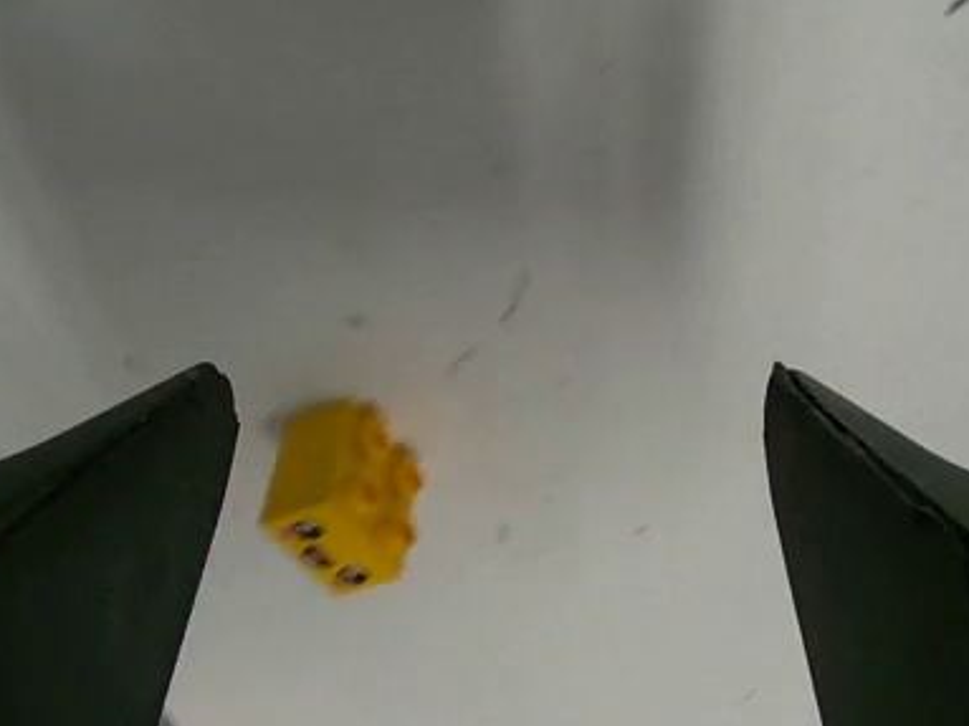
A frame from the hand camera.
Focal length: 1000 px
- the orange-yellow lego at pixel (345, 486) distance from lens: 22 cm.
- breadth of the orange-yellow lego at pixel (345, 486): 3 cm.
